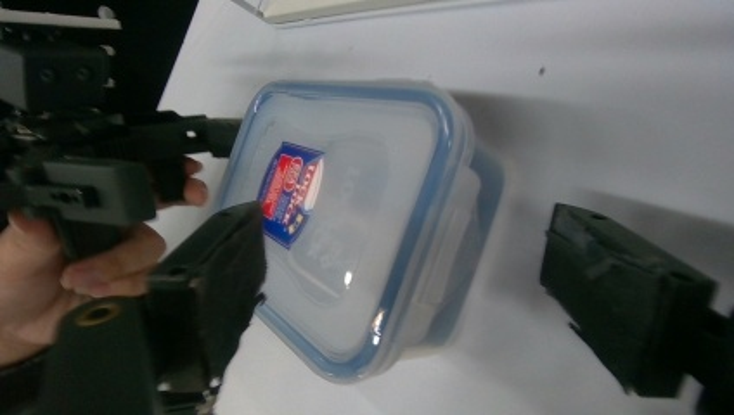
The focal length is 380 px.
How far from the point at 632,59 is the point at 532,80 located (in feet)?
0.103

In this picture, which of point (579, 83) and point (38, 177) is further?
point (38, 177)

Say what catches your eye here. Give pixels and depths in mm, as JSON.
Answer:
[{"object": "container", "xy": [364, 227], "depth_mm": 114}]

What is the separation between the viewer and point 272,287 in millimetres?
137

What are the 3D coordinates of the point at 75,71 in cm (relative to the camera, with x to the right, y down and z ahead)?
(-15.3, -7.2, 19.6)

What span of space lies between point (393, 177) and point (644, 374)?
0.237 ft

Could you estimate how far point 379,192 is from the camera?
4.47 inches

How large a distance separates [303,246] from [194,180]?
5.54 inches

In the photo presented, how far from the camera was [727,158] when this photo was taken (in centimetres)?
9.8

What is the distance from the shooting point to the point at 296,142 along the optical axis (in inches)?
5.80

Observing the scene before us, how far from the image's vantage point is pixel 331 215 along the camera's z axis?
125 mm

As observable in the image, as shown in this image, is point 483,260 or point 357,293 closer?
point 357,293

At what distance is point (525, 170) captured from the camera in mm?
135

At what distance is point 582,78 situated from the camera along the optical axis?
0.128 m

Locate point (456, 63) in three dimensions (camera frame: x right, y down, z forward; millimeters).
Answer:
(40, -65, 167)

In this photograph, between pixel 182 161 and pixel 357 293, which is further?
pixel 182 161

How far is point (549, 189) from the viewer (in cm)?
12.8

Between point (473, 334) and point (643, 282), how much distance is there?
80 millimetres
